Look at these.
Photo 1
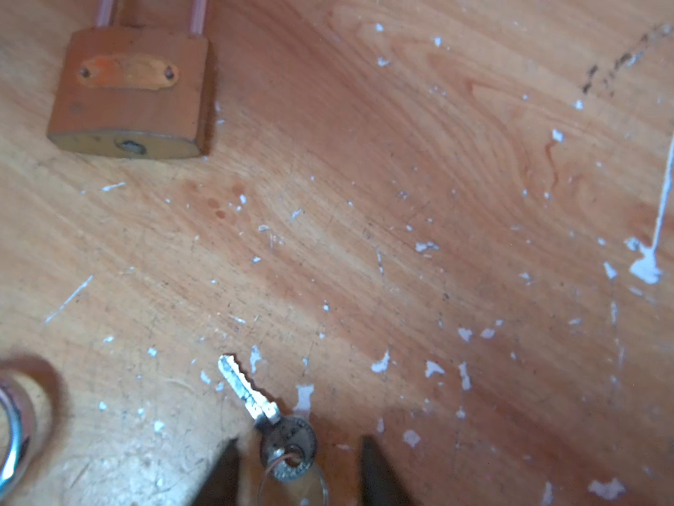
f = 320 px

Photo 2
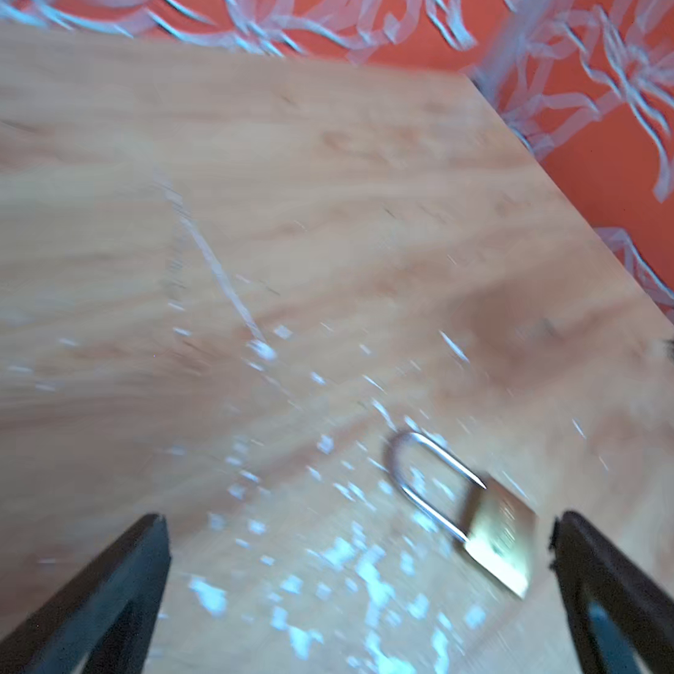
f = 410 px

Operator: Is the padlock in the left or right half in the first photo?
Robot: left
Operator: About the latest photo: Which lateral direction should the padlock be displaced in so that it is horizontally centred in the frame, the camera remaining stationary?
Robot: left
